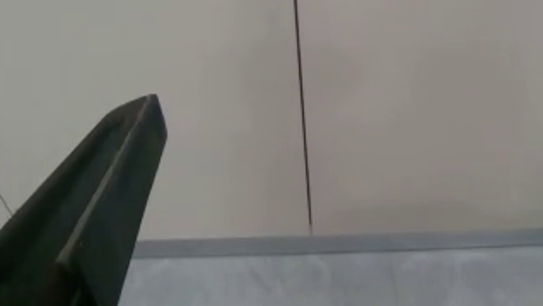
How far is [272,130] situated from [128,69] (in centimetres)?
16.9

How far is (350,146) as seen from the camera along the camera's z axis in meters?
0.660

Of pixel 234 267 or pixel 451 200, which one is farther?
pixel 234 267

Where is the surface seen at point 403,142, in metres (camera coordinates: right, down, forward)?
(0.157, -0.013, 0.651)

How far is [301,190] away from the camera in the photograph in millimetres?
716

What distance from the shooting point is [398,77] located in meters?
0.588

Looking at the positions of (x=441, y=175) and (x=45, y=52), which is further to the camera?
(x=441, y=175)

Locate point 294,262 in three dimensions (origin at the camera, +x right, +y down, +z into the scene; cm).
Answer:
(3.7, 16.9, 87.7)

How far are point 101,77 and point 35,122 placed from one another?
0.357 feet

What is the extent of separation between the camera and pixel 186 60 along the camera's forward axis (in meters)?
0.587

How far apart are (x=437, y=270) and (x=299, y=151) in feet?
1.093

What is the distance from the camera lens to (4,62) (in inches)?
23.72

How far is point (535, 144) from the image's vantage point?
0.643m

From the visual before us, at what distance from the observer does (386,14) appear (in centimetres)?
53.7

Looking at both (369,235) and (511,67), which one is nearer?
(511,67)

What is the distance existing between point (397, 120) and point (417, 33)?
4.57 inches

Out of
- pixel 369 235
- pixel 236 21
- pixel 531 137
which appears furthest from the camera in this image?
pixel 369 235

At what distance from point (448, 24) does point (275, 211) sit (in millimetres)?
335

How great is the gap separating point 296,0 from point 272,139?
7.06 inches

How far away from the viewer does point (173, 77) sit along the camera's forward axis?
1.981 feet

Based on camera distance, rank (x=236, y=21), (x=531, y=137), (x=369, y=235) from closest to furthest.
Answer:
(x=236, y=21) < (x=531, y=137) < (x=369, y=235)

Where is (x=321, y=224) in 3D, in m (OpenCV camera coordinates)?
(0.069, 0.096, 0.760)

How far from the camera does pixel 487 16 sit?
53.1 cm
